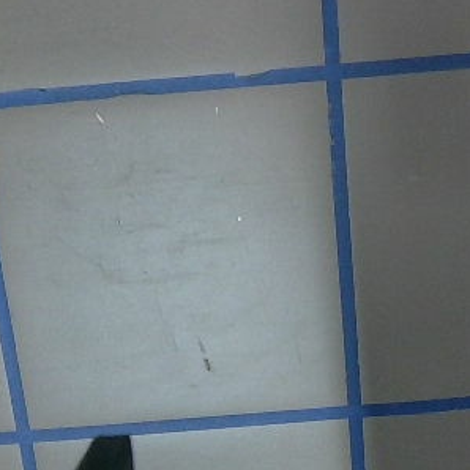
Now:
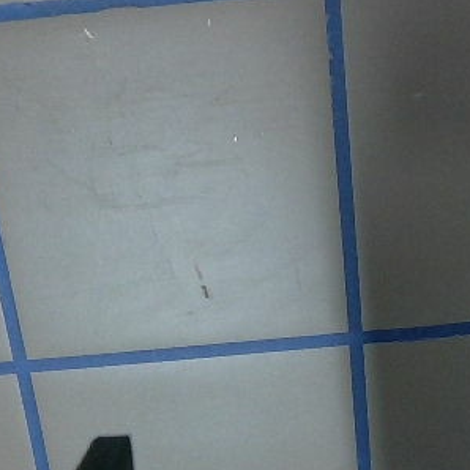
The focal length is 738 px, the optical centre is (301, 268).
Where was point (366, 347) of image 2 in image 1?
[365, 421]
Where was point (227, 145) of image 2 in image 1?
[232, 225]
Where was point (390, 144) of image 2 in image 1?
[389, 225]
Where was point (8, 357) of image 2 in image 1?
[11, 427]
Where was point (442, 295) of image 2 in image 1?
[439, 371]
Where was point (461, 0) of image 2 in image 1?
[457, 91]
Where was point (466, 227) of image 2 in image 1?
[462, 305]
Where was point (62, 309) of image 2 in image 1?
[66, 381]
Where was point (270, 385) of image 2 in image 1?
[270, 458]
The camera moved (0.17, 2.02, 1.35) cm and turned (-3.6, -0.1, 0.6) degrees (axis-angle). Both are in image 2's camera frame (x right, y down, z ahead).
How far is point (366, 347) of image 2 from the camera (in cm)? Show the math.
Same point in image 1: (365, 421)
Lens distortion: small
Without the rotation = (365, 421) rotated by (3.6, 0.1, -0.6) degrees = (367, 373)
Disparity in y = 373 - 347 = 26 px
Pixels from centre = 373 - 268 = 105 px
Depth = (focal length * move down - pixels from centre * move ahead) / disparity = (738 * 2.02 - 105 * 1.35) / 26 = (1490.76 - 141.75) / 26 = 1349.01 / 26 = 51.9 cm
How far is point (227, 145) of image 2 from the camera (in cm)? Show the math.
Same point in image 1: (232, 225)
Lens distortion: small
Without the rotation = (232, 225) rotated by (3.6, 0.1, -0.6) degrees = (232, 179)
Disparity in y = 179 - 145 = 34 px
Pixels from centre = 179 - 268 = -89 px
Depth = (focal length * move down - pixels from centre * move ahead) / disparity = (738 * 2.02 - (-89) * 1.35) / 34 = (1490.76 - (-120.15)) / 34 = 1610.91 / 34 = 47.4 cm
